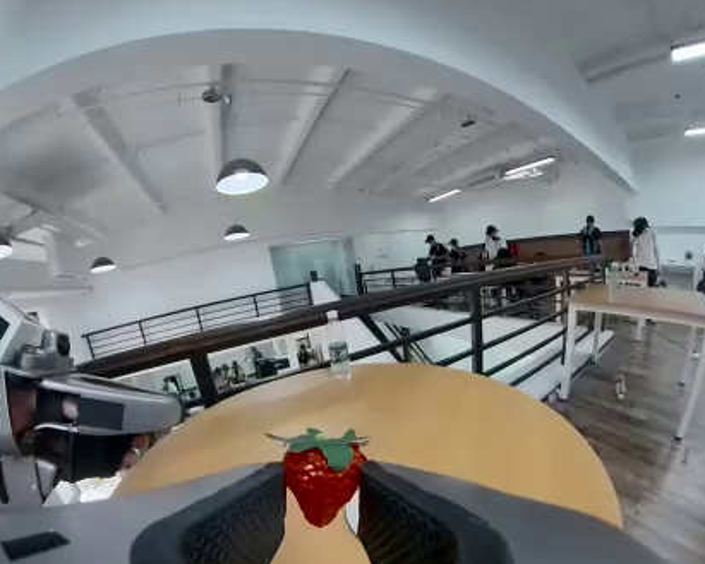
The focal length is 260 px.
Camera-to-point [134, 222] range? A rough figure will do. Don't use digits.
Four hundred ninety-eight centimetres.
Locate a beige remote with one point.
Not found.
What's the range from the camera to the small strawberry? A rough figure will do. Don't use digits.
Nine centimetres.
